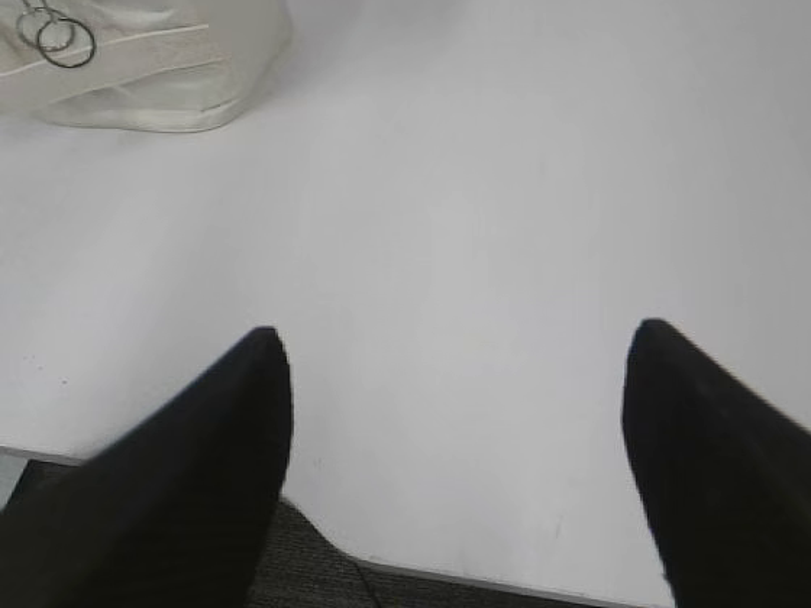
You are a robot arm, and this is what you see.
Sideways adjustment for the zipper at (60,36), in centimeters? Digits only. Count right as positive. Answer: -19.3
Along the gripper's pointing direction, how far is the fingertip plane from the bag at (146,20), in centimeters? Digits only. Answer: 27.2
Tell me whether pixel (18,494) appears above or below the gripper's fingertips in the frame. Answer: below
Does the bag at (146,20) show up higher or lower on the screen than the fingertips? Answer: higher
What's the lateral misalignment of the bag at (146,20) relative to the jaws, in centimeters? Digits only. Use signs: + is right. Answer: -15.0
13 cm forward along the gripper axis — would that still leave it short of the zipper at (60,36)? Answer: yes
